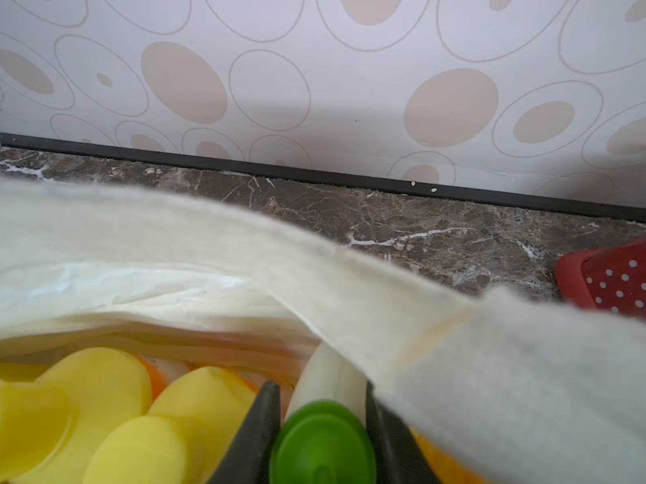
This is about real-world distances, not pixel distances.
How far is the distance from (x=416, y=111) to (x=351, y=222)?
15.3 centimetres

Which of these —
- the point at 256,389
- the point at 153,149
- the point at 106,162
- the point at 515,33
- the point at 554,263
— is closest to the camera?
the point at 256,389

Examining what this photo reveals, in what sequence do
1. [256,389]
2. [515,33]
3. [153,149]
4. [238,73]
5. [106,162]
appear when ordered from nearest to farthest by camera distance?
[256,389] < [515,33] < [238,73] < [106,162] < [153,149]

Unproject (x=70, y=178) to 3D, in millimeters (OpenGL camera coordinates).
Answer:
(-379, 88, -406)

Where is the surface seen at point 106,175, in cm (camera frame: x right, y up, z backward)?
(-32.6, 9.4, -40.9)

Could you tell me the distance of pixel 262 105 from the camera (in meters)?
0.356

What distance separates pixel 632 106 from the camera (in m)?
0.290

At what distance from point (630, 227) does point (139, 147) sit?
2.450 ft

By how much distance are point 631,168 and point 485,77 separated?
25.4 centimetres

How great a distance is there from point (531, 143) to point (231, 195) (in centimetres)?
40.9

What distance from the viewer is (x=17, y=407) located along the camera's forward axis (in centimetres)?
8.3

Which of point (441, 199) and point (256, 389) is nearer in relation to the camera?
point (256, 389)

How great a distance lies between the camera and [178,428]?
79 mm

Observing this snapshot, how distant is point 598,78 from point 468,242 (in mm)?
198

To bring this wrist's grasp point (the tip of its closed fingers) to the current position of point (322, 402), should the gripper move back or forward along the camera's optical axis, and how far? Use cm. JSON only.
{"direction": "back", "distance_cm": 2.1}

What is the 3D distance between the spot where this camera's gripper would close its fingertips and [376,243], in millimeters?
283

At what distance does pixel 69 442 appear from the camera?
0.316ft

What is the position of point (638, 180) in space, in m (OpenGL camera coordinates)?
(0.433, 0.079, -0.369)

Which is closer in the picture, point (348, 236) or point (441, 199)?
point (348, 236)

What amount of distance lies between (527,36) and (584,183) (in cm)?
25.2

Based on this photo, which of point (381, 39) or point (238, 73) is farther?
point (238, 73)

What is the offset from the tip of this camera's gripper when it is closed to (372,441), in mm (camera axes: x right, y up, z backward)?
(13, -2, 19)

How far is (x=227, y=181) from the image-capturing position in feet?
1.328

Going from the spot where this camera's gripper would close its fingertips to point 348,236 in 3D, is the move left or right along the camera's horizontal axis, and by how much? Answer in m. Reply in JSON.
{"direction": "right", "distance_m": 0.034}

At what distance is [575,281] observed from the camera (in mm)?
310

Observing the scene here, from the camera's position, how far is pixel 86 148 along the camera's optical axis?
450 mm

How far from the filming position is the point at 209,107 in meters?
0.370
